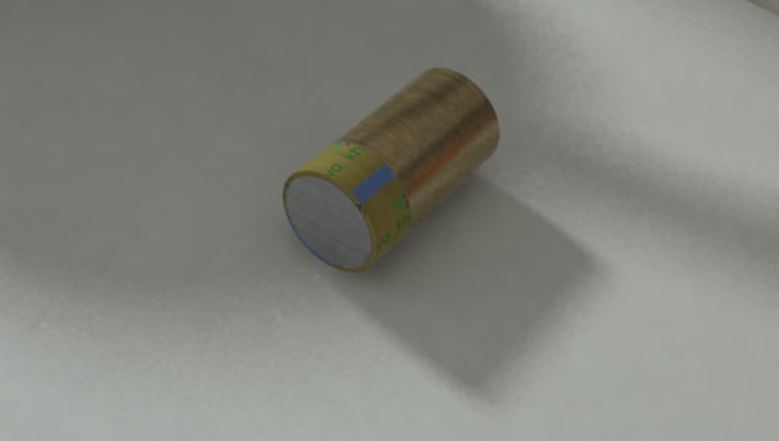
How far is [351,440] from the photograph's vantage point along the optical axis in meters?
0.30

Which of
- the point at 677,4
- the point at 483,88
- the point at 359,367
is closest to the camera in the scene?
the point at 359,367

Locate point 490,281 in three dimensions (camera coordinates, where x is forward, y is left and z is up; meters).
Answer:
(0.341, -0.028, -0.017)

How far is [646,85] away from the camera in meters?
0.41

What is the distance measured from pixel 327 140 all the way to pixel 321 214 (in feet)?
0.19

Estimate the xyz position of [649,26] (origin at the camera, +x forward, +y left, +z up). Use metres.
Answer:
(0.439, -0.093, 0.070)

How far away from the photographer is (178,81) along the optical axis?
0.40m

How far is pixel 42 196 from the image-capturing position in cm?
35.9

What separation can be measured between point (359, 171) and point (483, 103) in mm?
51

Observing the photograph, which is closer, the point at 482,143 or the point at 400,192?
the point at 400,192

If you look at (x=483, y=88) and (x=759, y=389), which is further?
(x=483, y=88)

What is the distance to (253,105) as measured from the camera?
1.296 ft

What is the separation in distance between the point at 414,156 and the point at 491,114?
34mm

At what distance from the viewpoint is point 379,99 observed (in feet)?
1.31

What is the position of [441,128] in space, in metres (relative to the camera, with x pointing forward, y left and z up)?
(0.342, -0.015, 0.026)

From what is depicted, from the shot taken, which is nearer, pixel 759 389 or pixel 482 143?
pixel 759 389

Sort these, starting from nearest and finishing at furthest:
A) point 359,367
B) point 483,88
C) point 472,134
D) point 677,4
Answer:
point 359,367 < point 472,134 < point 483,88 < point 677,4

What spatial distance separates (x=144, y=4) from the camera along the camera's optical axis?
435 millimetres

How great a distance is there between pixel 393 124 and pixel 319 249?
41mm

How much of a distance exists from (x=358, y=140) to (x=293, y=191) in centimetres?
2.3

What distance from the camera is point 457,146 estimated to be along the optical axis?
34.5 centimetres

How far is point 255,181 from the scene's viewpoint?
0.37 m

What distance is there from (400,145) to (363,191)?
0.067ft
